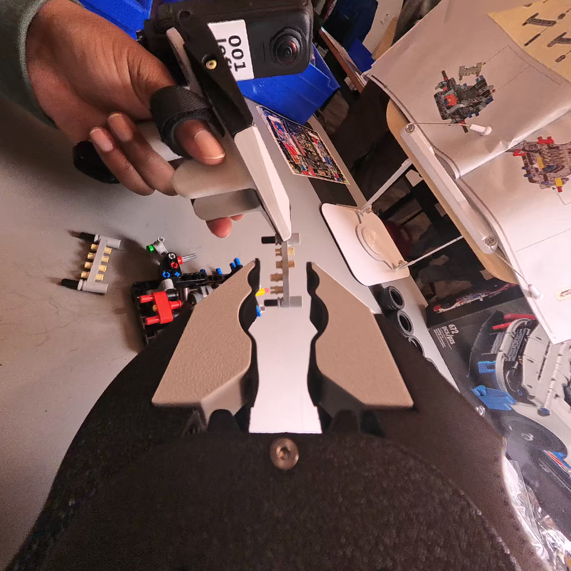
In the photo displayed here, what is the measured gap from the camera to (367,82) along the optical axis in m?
1.59

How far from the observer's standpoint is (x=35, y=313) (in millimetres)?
147

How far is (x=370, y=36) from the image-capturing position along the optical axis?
395.5cm

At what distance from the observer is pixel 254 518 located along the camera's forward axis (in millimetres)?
41

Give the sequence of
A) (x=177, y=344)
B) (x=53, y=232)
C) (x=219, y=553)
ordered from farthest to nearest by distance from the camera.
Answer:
(x=53, y=232) > (x=177, y=344) > (x=219, y=553)

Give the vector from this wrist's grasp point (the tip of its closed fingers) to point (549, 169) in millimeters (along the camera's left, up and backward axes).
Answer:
(-308, 121, -127)

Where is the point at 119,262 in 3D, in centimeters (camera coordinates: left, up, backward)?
(13.1, 1.8, -18.9)

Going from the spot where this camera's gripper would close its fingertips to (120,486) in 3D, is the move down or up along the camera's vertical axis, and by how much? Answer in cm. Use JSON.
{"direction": "down", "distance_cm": 5.2}

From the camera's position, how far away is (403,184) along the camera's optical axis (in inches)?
100.22

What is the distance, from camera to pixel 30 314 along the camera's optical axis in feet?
0.48

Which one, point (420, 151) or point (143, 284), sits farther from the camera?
point (420, 151)

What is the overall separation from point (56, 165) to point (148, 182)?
94 millimetres

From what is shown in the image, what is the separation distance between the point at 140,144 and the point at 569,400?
567 mm

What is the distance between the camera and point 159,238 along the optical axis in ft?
0.63

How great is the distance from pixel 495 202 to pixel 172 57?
0.37 meters

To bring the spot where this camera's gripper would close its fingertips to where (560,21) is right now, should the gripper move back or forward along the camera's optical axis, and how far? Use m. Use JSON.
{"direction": "forward", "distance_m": 0.125}

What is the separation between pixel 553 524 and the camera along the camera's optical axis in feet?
1.11

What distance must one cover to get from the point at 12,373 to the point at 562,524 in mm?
642

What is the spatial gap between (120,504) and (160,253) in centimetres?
17.8

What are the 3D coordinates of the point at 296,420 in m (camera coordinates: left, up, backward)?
(-0.010, -0.122, -0.217)

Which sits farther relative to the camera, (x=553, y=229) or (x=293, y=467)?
(x=553, y=229)

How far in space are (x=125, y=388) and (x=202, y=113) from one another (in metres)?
0.14

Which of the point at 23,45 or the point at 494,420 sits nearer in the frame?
the point at 23,45

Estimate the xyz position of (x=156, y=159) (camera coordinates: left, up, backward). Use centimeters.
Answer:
(8.7, 8.5, -16.2)

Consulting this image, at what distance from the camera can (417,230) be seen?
2187 mm

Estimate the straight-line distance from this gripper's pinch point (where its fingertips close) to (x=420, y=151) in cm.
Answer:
31.5

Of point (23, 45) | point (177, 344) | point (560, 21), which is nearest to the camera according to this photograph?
point (177, 344)
